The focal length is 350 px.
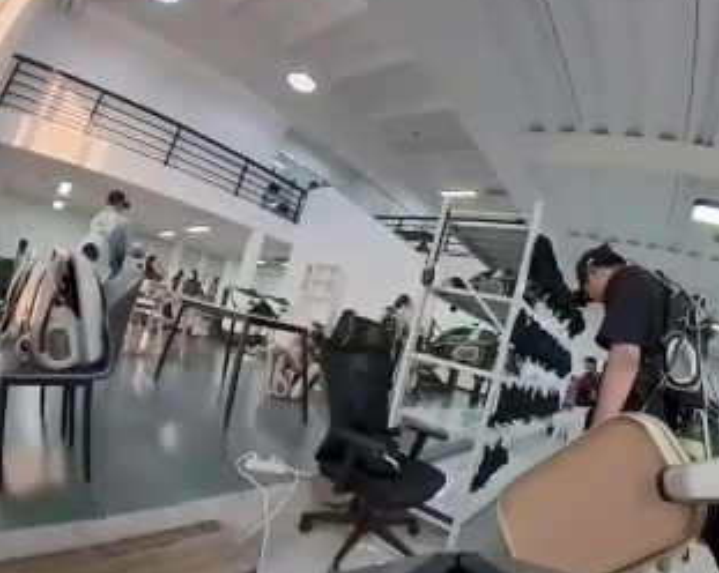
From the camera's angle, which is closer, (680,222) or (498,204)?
(680,222)

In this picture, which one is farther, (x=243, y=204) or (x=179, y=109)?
(x=243, y=204)

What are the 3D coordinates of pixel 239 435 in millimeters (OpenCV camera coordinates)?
(-752, 845, 1973)

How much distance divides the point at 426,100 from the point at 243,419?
5.310 m

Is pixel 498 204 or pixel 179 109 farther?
pixel 498 204

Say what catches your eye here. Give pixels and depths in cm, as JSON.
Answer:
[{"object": "container", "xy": [602, 502], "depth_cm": 18.3}]

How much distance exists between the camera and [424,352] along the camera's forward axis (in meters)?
2.070

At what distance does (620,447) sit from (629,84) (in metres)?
2.387

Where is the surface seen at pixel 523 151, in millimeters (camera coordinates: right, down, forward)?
(1193, -1103, 2526)

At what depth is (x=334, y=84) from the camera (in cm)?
587.7

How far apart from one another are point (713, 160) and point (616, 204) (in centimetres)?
118.1

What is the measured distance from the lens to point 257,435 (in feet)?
6.651

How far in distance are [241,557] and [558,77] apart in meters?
2.915

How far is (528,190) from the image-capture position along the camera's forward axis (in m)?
2.798

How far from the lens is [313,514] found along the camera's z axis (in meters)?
1.540

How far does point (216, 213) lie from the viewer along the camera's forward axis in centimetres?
632.9

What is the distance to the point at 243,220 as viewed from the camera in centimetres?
669.2

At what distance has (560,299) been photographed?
2.169 meters
